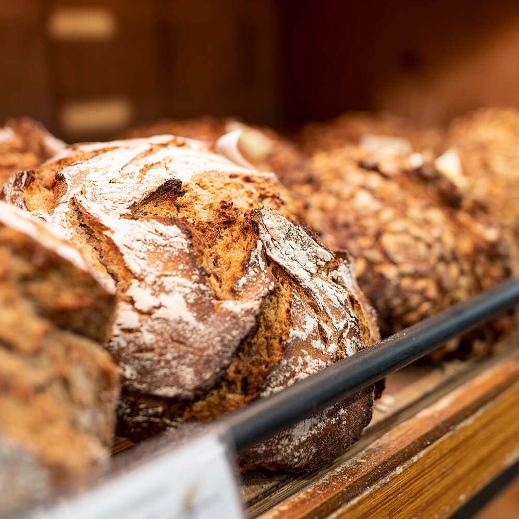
The floured bread loaf located at (208, 287) is how far from the camera? Answer in mm.
Answer: 587mm.
Can you tell how far pixel (247, 235) is from the camera? Answer in mm.
Answer: 618mm.
What depth would a depth sensor at the camera report for pixel (27, 386)? Answer in mm.
Answer: 464mm.
